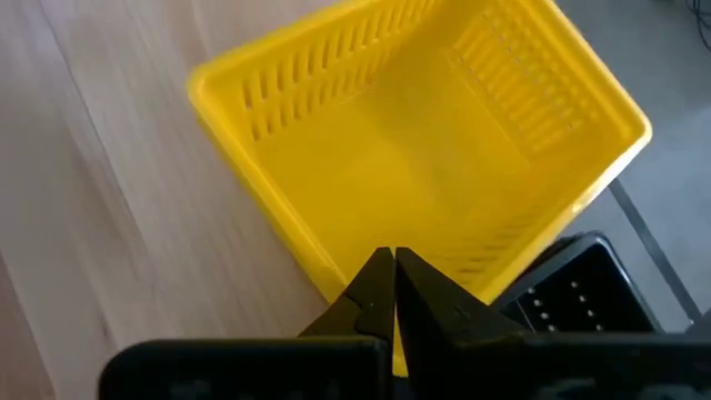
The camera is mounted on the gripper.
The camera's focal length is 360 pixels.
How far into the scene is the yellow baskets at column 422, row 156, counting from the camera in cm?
33.5 centimeters.

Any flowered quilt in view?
Nope.

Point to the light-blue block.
No light-blue block visible.

